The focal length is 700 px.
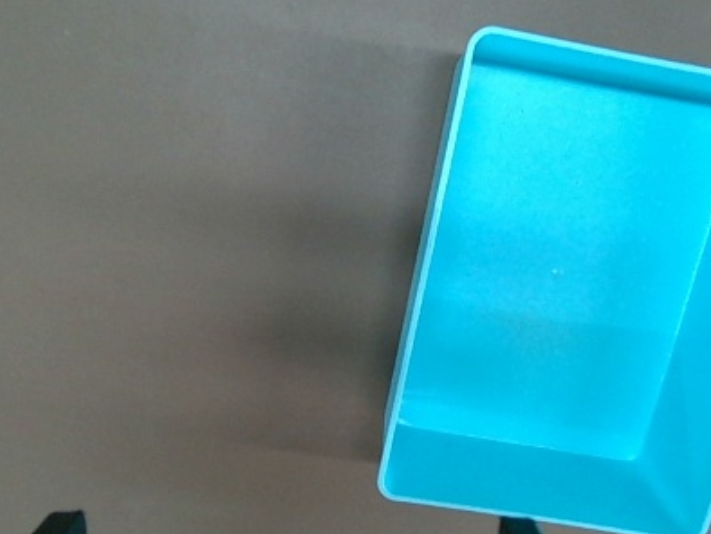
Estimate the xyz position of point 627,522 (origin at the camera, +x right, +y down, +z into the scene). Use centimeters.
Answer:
(20.0, 18.9, 51.1)

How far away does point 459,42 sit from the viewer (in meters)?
0.513

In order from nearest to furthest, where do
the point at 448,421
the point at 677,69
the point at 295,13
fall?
the point at 677,69
the point at 295,13
the point at 448,421

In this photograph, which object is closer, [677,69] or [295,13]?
[677,69]

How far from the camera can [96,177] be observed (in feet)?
1.747

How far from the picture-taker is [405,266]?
55.1 cm

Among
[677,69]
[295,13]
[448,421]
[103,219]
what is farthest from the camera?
[448,421]

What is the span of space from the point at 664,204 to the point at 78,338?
0.476m

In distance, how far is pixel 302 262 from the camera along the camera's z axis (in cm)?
55.0

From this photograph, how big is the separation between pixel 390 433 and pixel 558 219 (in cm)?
21.0

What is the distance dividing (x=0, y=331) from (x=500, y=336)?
40.6 cm

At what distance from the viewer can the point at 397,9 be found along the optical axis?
1.664 feet

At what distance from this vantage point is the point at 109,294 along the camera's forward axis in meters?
0.554

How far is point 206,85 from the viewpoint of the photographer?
518mm

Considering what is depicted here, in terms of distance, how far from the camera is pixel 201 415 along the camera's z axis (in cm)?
58.0

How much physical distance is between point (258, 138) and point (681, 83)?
0.298 metres

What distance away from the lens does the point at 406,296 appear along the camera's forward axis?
55.7 centimetres

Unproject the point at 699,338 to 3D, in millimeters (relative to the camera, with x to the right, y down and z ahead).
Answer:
(265, 55, 538)

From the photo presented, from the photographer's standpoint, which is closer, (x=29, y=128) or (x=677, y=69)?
(x=677, y=69)

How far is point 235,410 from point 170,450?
0.068m

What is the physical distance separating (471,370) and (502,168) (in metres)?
0.166

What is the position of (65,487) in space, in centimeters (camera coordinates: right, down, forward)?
(-25.1, 19.2, 59.4)

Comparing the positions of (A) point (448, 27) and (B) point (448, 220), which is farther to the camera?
(B) point (448, 220)
